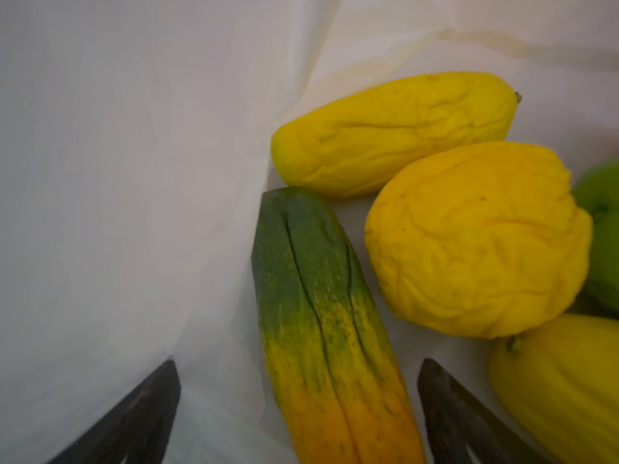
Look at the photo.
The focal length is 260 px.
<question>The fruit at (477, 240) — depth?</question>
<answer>I'd estimate 8.1 cm.</answer>
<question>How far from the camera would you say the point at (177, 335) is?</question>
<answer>Maybe 14.0 cm.</answer>
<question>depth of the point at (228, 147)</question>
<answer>Maybe 18.1 cm.</answer>
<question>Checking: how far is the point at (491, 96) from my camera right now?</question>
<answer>Maybe 12.0 cm.</answer>
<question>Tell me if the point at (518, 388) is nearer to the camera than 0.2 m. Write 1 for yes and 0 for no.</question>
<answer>1</answer>
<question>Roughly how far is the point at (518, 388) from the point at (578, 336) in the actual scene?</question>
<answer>Somewhere around 2.4 cm.</answer>
